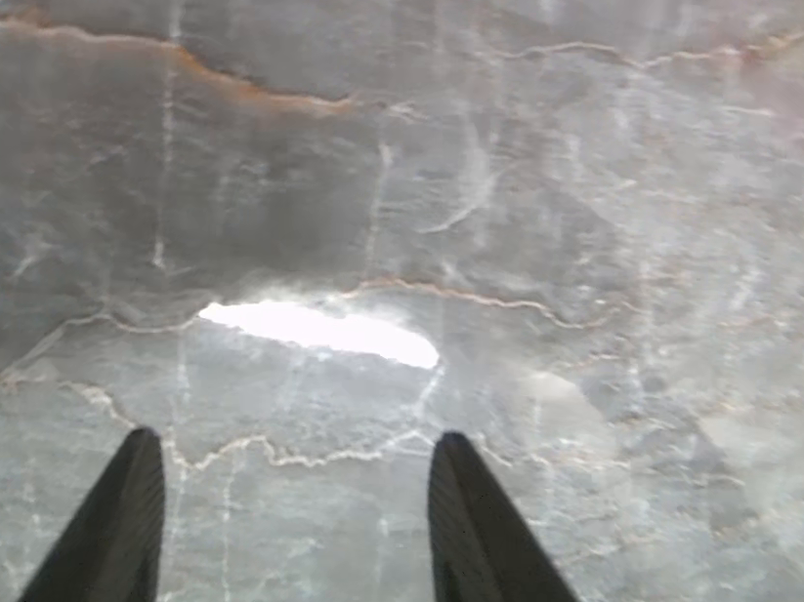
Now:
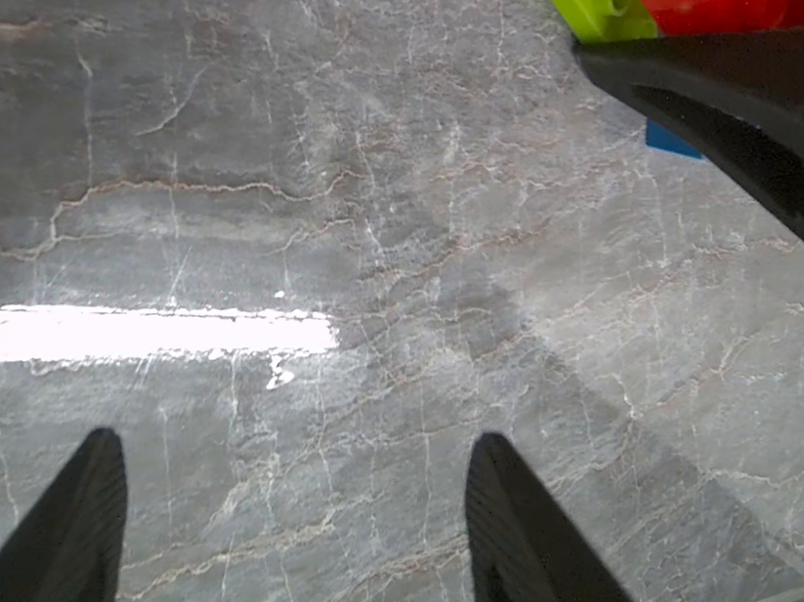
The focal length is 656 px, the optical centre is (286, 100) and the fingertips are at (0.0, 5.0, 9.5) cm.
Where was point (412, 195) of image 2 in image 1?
[688, 340]
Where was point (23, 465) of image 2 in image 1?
[243, 553]
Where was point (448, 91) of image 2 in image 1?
[754, 229]
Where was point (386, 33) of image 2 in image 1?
[701, 156]
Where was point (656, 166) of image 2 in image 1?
out of view
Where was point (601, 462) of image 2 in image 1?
out of view
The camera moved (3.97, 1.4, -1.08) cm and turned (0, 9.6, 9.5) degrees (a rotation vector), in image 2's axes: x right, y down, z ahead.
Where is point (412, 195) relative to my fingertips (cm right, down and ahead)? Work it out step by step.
In image 1: (688, 340)
Lens distortion: small
With the camera's turn undone = (688, 340) rotated by (0, -9.6, -9.5) degrees = (580, 264)
Disparity in x = 580 - 412 = 168 px
Pixels from centre = 580 - 286 = 294 px
Depth = (focal length · move right - pixels from centre · move ahead) / disparity = (656 · 3.97 - 294 · (-1.08)) / 168 = (2604.32 - (-317.52)) / 168 = 2921.84 / 168 = 17.4 cm
Right of the camera = (x - centre x) · depth / focal length = (412 - 286) · 17.4 / 656 = 3.3 cm
Down from the camera = (y - centre y) · depth / focal length = (195 - 100) · 17.4 / 656 = 2.5 cm
From the fingertips = (right, down, depth) - fingertips = (3.3, 2.5, 17.4) - (0.0, 5.0, 9.5) = (3.3, -2.5, 7.9) cm
Would closing now pinch that exact spot? no
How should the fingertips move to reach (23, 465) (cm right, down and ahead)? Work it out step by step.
In image 1: (243, 553)
Lens distortion: small
With the camera's turn undone = (243, 553) rotated by (0, -9.6, -9.5) degrees = (209, 570)
Disparity in x = 209 - 23 = 186 px
Pixels from centre = 209 - 286 = -77 px
Depth = (focal length · move right - pixels from centre · move ahead) / disparity = (656 · 3.97 - (-77) · (-1.08)) / 186 = (2604.32 - 83.16) / 186 = 2521.16 / 186 = 13.6 cm
Right of the camera ≈ -5.4 cm
Down from the camera ≈ 7.2 cm
From the fingertips = (right, down, depth) - fingertips = (-5.4, 7.2, 13.6) - (0.0, 5.0, 9.5) = (-5.4, 2.2, 4.1) cm
Would closing now pinch that exact spot? no
